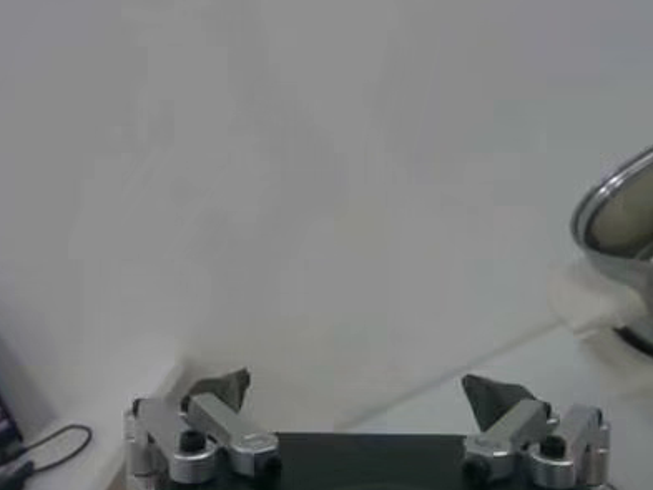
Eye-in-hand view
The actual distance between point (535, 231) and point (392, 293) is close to 199 millimetres.
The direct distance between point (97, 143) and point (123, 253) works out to 147 millimetres.
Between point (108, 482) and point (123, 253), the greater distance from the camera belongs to point (123, 253).
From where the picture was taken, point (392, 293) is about 723 millimetres away.
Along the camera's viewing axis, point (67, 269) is 752 millimetres out.
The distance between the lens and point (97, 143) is 712 millimetres.
